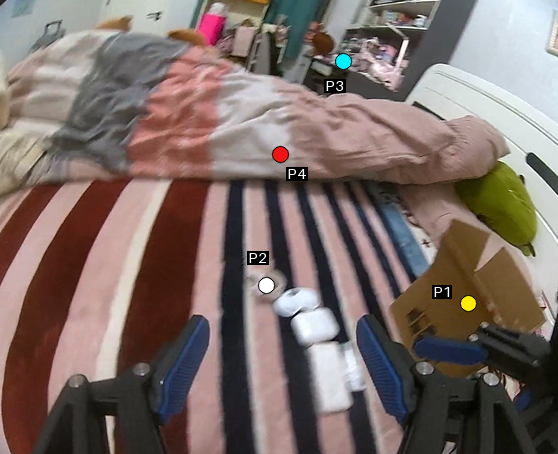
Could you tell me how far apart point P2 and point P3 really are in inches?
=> Looks like 68.4 inches.
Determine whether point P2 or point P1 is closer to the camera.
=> Point P1 is closer to the camera.
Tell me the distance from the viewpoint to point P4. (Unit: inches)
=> Roughly 18.6 inches.
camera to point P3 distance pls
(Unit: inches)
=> 56.3 inches or so.
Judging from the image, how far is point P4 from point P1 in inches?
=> Straight line: 15.7 inches.
